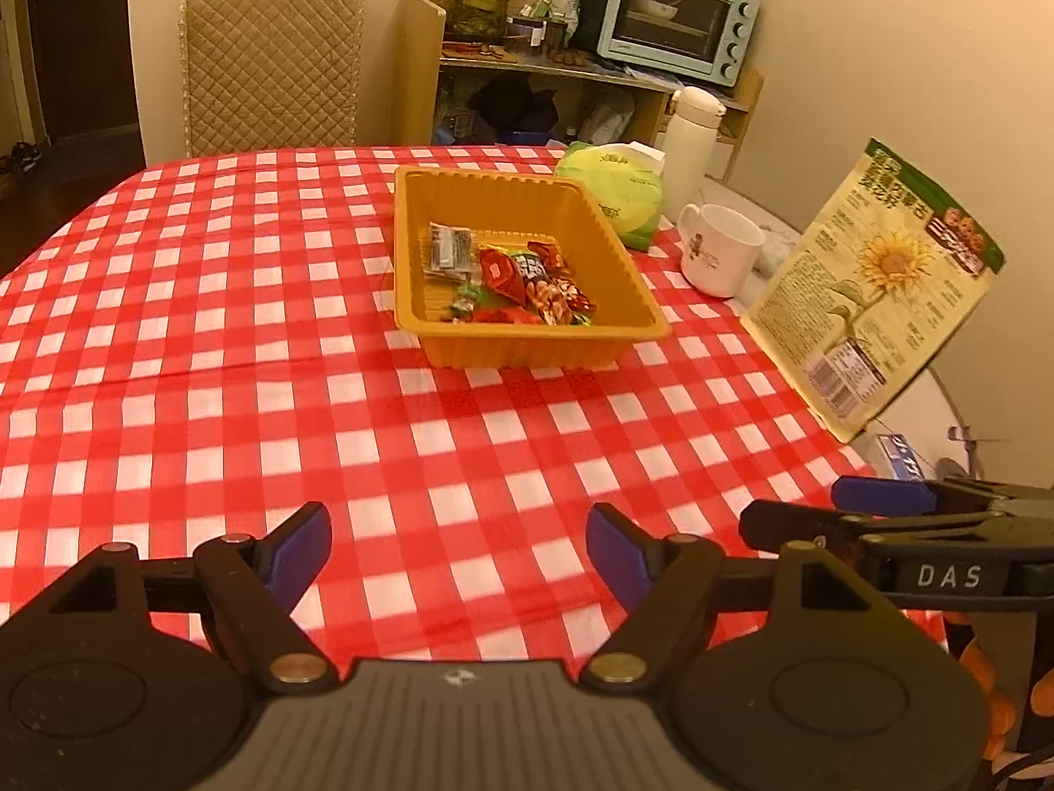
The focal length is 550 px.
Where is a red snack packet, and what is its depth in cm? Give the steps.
Position in the image: (499, 274)
Opposite edges: (479, 262), (523, 286)
Apparent size = √((523 − 479)² + (286 − 262)²) = 50 px
Physical size ≈ 4.8 cm
Distance = focal length × physical size / apparent size = 550 × 4.8 / 50 = 52.8 cm
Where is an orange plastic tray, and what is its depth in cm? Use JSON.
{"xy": [503, 208], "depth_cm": 59.0}
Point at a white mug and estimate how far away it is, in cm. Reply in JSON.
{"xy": [723, 241], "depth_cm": 52.4}
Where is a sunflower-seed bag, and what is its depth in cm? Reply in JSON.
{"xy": [889, 267], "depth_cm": 39.6}
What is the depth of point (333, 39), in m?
1.070
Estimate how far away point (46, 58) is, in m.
1.981
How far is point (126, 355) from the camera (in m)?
0.410
